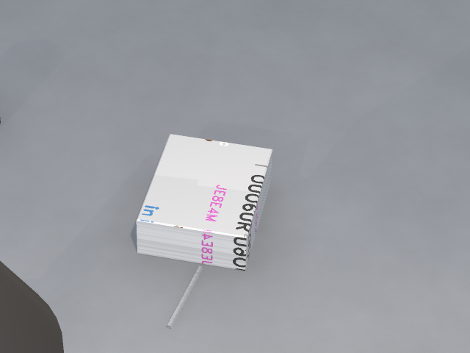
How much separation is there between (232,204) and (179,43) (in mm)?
218

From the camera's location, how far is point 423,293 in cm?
85.2

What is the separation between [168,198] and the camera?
0.87m

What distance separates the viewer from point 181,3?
1085 millimetres

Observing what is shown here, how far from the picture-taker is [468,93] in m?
1.00

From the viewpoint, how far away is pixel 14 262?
0.86 meters

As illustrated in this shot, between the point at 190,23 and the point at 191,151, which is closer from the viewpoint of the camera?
the point at 191,151

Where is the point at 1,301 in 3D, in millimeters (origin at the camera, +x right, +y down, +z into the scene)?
(-80, 43, 474)

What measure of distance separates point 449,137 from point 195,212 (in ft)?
0.69

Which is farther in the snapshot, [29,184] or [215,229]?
[29,184]

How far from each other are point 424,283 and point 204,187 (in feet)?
0.49

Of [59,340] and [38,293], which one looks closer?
[59,340]

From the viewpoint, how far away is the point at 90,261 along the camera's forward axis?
2.843ft

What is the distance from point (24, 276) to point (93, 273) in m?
0.04

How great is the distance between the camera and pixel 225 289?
0.85m

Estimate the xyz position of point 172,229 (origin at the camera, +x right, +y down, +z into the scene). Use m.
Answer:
(-0.039, 0.033, 0.852)

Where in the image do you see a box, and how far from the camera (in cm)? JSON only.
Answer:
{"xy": [205, 202], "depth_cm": 86.6}

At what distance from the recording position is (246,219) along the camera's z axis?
2.806 feet
